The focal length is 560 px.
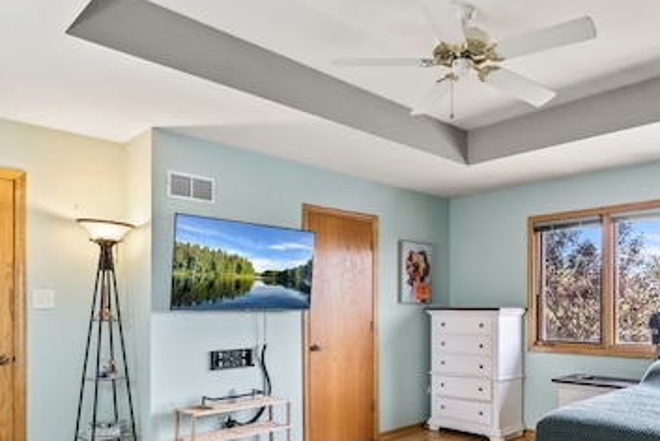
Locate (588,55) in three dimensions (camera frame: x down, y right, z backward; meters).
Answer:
(-0.94, 1.48, -3.11)

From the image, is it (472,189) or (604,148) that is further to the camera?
(472,189)

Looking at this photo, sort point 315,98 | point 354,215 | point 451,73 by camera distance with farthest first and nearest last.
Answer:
point 354,215 → point 315,98 → point 451,73

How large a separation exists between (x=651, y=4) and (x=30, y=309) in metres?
3.93

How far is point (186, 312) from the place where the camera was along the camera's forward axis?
3947mm

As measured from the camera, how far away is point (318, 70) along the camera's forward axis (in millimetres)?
3548

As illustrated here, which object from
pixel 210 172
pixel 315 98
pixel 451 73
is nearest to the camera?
pixel 451 73

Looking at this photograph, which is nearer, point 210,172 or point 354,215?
point 210,172

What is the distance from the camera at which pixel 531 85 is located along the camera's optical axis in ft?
8.82

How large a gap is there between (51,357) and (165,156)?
1.50m

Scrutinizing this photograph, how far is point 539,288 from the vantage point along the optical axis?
4.91 m

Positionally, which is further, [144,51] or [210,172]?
[210,172]

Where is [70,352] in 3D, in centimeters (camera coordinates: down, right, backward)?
(89, -168, -390)

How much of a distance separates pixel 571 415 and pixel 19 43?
10.1 feet

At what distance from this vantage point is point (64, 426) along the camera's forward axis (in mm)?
3817

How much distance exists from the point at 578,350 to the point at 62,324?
12.9ft

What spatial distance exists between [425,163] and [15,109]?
2.68 meters

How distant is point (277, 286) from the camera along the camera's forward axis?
419 cm

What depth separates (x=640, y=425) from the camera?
235 centimetres

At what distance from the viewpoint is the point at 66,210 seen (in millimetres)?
4015

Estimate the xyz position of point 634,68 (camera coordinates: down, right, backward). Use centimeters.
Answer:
(-92, 184, -324)

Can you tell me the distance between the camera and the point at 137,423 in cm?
384

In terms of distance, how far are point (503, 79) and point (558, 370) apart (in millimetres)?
3011
